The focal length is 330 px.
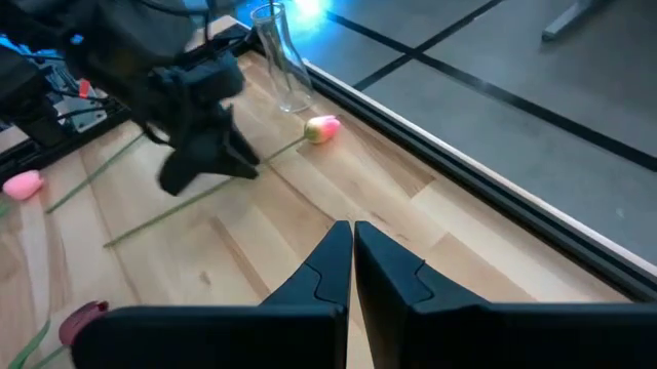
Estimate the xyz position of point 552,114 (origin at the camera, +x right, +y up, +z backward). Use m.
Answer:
(1.032, 0.312, -1.506)

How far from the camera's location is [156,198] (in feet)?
1.47

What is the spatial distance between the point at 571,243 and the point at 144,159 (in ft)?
1.79

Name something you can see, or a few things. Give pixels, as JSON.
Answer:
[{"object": "clear glass vase", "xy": [282, 62]}]

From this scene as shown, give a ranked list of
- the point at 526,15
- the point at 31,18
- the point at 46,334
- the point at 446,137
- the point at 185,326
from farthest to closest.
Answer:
the point at 526,15 > the point at 446,137 > the point at 46,334 > the point at 31,18 > the point at 185,326

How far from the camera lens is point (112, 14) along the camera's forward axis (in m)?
0.24

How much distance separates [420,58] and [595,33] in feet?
3.06

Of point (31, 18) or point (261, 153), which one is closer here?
point (31, 18)

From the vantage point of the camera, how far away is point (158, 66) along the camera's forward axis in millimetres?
273

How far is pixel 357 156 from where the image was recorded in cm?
42.8

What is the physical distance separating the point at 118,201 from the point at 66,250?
0.08 metres

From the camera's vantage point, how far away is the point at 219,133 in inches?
14.15

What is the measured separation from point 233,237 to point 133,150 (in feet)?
0.86

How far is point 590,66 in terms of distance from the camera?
1.64 meters

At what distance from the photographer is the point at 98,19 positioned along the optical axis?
25.0 cm

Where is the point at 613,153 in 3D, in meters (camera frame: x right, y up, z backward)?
(1.160, 0.119, -1.333)

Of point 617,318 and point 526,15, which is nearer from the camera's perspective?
point 617,318

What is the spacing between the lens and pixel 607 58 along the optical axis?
1.65 m
